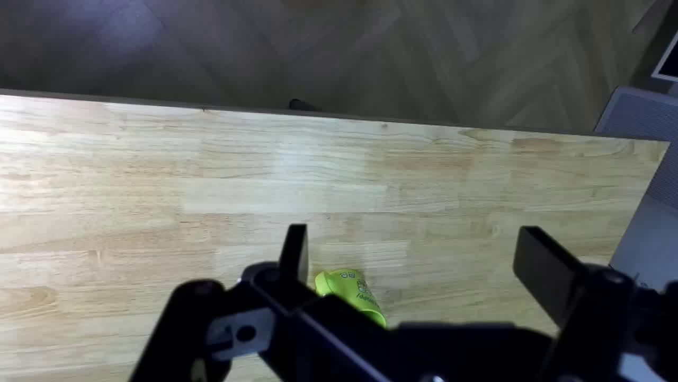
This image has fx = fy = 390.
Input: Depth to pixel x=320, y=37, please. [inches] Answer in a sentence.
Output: Relative to the camera, pixel x=320, y=37 sits at a depth of 43.6 in.
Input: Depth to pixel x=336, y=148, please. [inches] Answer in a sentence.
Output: Relative to the camera, pixel x=336, y=148 sits at a depth of 20.6 in.
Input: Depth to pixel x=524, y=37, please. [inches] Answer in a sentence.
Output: Relative to the camera, pixel x=524, y=37 sits at a depth of 50.5 in.
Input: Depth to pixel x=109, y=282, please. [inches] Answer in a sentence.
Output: Relative to the camera, pixel x=109, y=282 sits at a depth of 20.3 in.
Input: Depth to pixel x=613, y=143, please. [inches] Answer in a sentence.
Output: Relative to the camera, pixel x=613, y=143 sits at a depth of 25.9 in.
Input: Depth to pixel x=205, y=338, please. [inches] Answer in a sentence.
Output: Relative to the camera, pixel x=205, y=338 sits at a depth of 3.5 in.
